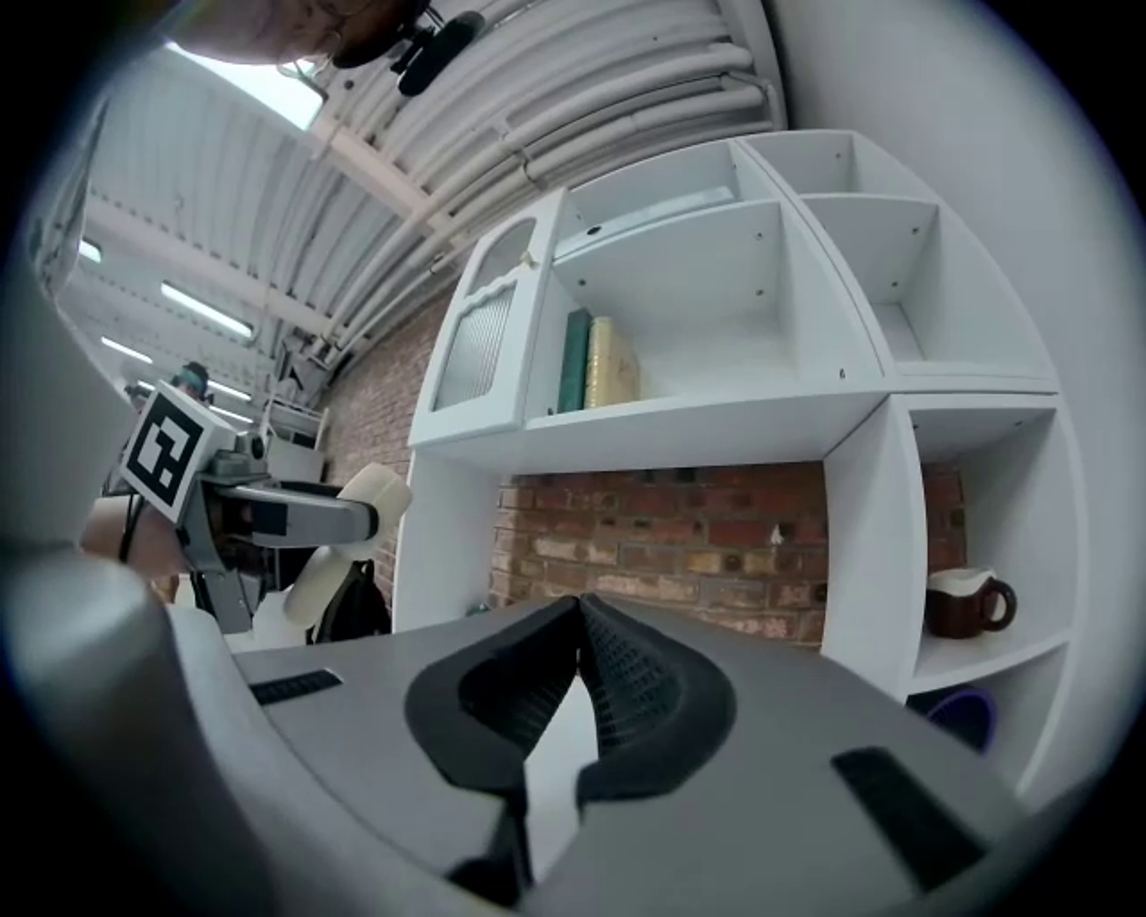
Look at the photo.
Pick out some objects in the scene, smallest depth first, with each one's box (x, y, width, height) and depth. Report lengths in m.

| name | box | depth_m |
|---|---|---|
| green book | [557, 308, 36, 106] | 0.442 |
| cream book | [584, 317, 55, 91] | 0.452 |
| black backpack | [308, 561, 84, 82] | 0.662 |

